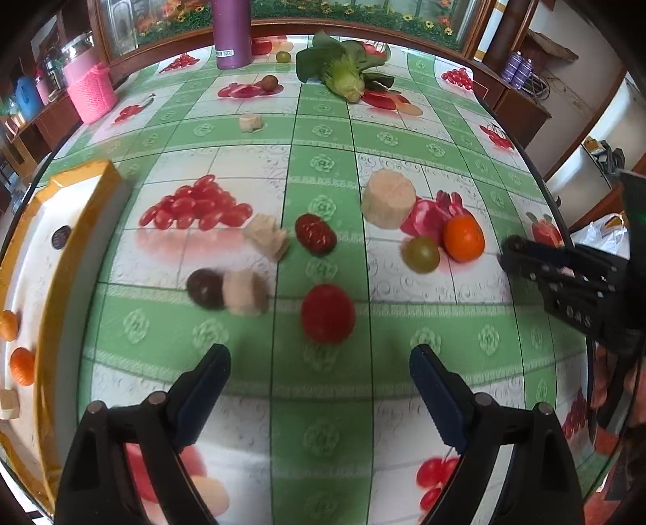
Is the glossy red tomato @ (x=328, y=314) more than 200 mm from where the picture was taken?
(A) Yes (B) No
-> B
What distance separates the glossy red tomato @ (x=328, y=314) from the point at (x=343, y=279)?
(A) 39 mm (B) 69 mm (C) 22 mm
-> A
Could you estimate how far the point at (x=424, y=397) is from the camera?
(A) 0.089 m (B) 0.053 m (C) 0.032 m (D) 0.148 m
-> A
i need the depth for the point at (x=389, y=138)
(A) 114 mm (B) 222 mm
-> B
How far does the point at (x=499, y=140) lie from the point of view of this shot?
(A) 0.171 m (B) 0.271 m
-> B
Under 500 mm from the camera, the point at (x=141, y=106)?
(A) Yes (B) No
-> A
